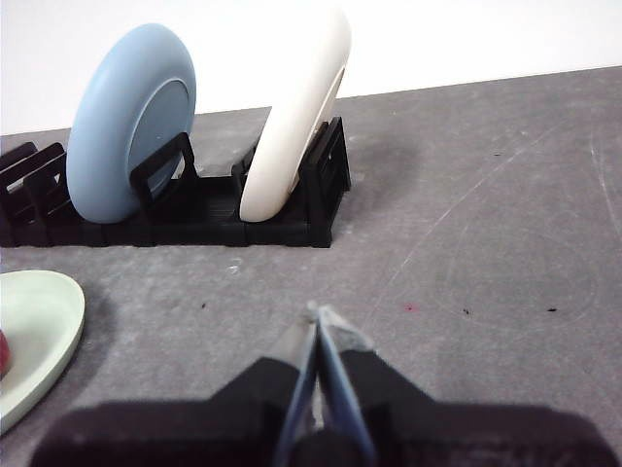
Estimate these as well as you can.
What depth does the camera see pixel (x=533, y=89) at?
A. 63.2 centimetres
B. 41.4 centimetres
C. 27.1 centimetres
A

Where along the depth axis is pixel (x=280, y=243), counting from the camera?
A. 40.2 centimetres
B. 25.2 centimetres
A

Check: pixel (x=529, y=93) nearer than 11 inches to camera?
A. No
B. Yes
A

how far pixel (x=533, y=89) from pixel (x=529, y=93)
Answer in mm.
16 millimetres

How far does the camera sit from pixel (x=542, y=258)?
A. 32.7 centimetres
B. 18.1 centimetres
A

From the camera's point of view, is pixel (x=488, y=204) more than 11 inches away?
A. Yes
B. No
A

